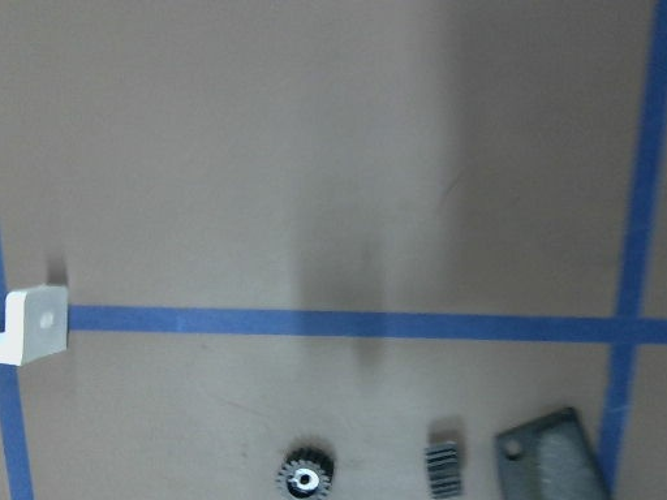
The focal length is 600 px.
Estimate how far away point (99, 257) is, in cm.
27.4
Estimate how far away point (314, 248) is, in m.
0.270
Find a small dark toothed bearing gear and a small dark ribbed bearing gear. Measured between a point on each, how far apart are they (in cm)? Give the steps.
Small dark toothed bearing gear: at (306, 472), depth ≈ 28.1 cm
Small dark ribbed bearing gear: at (439, 456), depth ≈ 28.3 cm
Difference across the image ≈ 6.2 cm
Depth difference = 28.3 - 28.1 = 0.2 cm
Straight-line distance = √(difference across the image² + depth difference²) = √(6.2² + 0.2²) = 6.2 cm
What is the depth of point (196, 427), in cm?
29.0
